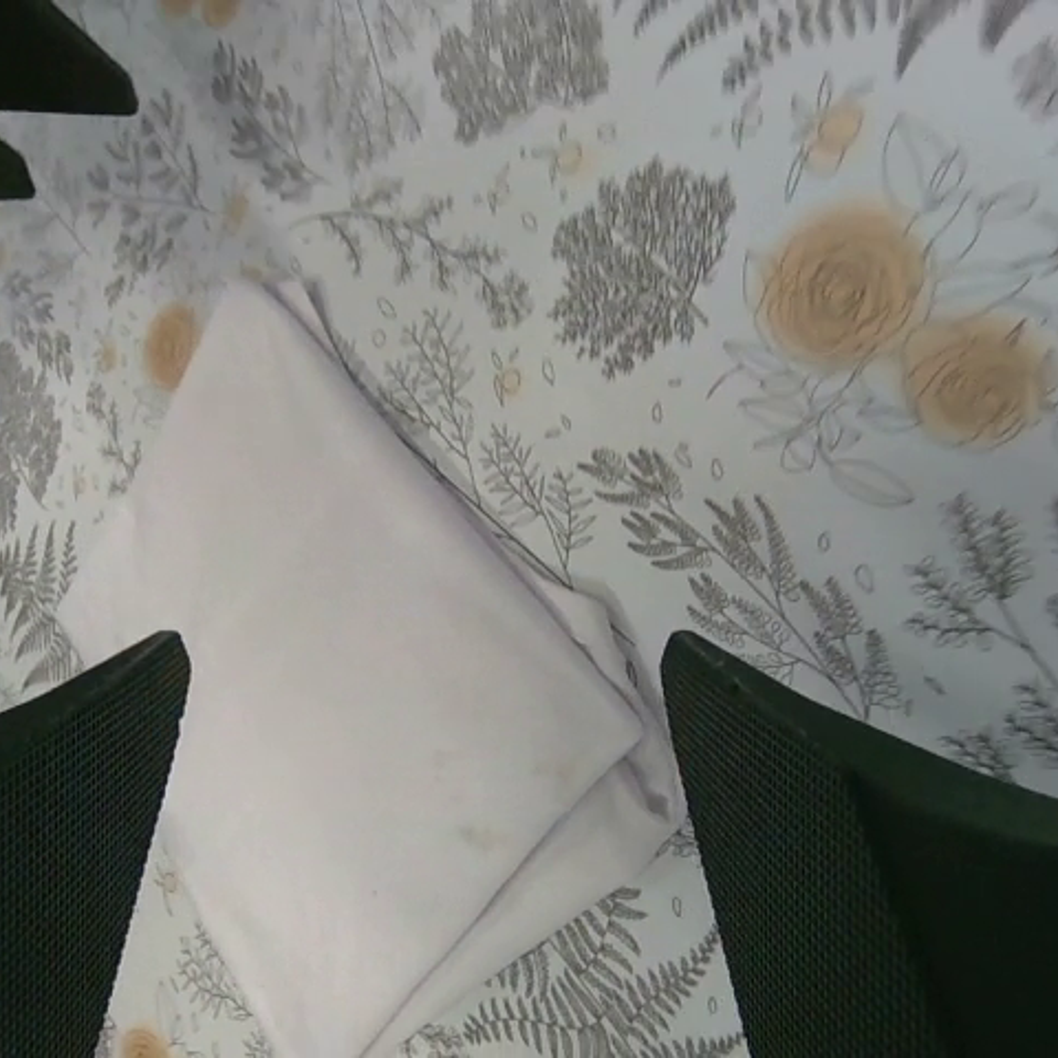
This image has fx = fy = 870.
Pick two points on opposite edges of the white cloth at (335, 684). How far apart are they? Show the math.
Actual size: about 24.0 cm
Edges: (159, 439), (525, 949)
Apparent size = sqrt((525 - 159)^2 + (949 - 439)^2) = 628 px
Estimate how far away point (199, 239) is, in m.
0.39
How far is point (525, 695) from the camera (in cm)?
25.6
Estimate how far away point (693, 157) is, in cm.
24.7
